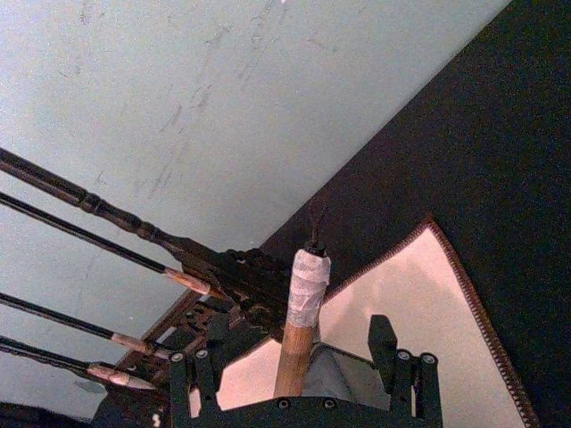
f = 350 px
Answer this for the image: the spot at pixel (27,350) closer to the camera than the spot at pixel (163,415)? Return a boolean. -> true
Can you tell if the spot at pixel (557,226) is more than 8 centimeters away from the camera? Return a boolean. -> true
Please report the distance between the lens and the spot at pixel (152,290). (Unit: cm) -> 56.9
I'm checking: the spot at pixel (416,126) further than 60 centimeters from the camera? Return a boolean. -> false
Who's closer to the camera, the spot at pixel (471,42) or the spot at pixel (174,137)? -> spot at pixel (471,42)
